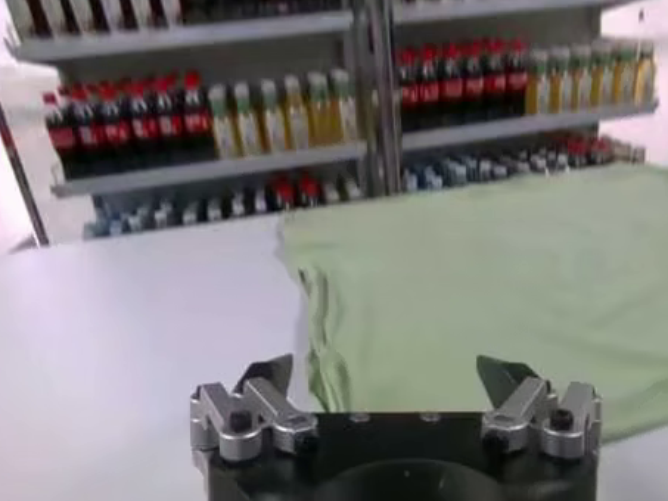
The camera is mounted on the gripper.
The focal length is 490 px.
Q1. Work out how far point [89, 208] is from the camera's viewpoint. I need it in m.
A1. Its depth is about 1.482 meters.

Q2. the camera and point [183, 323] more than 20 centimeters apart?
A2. yes

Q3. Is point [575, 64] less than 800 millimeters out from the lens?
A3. no

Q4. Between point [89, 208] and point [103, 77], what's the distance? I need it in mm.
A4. approx 434 millimeters

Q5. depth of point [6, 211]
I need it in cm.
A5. Its depth is about 207.1 centimeters.

